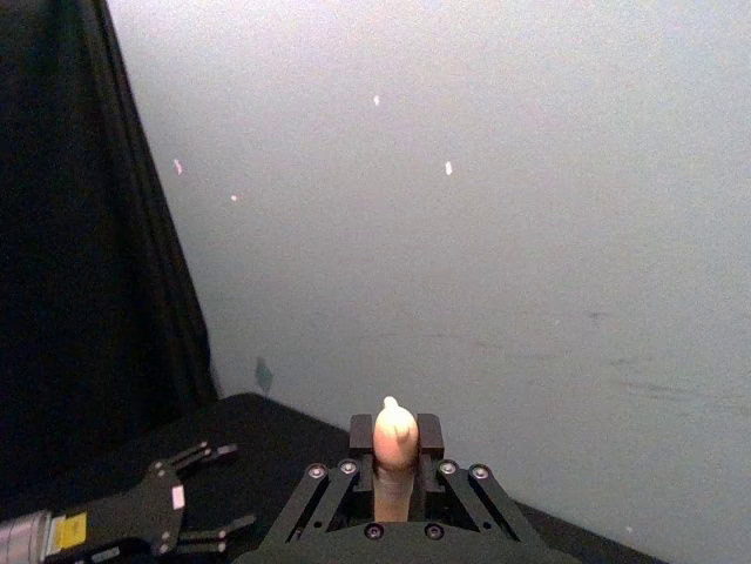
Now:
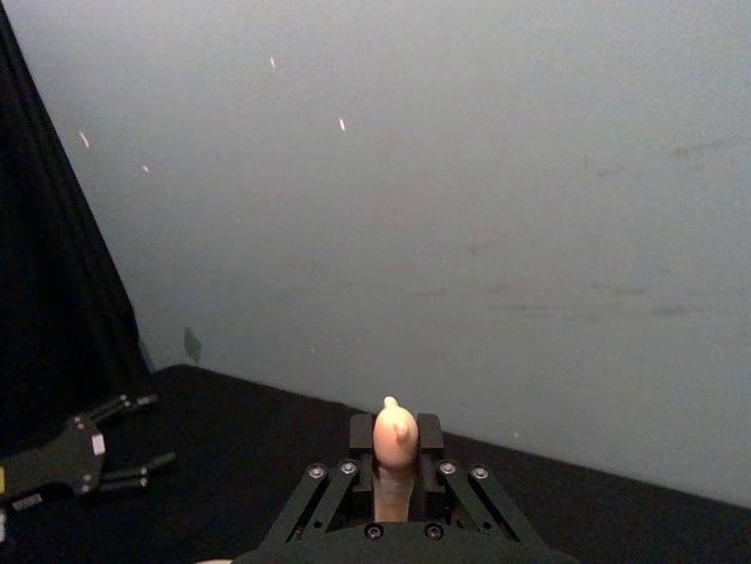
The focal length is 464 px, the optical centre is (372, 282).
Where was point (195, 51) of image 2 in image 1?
[293, 85]
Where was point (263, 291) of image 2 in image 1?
[342, 332]
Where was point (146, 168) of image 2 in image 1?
[234, 197]
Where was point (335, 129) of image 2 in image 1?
[437, 172]
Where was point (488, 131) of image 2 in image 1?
[625, 182]
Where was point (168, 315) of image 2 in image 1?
[242, 343]
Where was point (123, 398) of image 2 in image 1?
[204, 446]
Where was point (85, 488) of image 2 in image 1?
[162, 547]
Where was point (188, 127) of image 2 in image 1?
[279, 160]
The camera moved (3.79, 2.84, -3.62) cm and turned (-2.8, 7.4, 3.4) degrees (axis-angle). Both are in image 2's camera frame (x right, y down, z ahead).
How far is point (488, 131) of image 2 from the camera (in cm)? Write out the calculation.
Match in image 1: (625, 182)
Lens distortion: small
Corrected for the turn = (625, 182) rotated by (2.8, -7.4, -3.4) degrees = (548, 152)
Disparity in x = 548 - 488 = 60 px
Pixels from centre = 548 - 372 = 176 px
Depth = (focal length * move right - pixels from centre * move ahead) / disparity = (464 * 3.79 - 176 * (-3.62)) / 60 = (1758.56 - (-637.12)) / 60 = 2395.68 / 60 = 39.9 cm
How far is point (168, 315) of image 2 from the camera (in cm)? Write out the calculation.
Match in image 1: (242, 343)
Lens distortion: small
Corrected for the turn = (242, 343) rotated by (2.8, -7.4, -3.4) degrees = (179, 332)
Disparity in y = 332 - 315 = 17 px
Pixels from centre = 332 - 282 = 50 px
Depth = (focal length * move down - pixels from centre * move ahead) / disparity = (464 * 2.84 - 50 * (-3.62)) / 17 = (1317.76 - (-181)) / 17 = 1498.76 / 17 = 88.2 cm
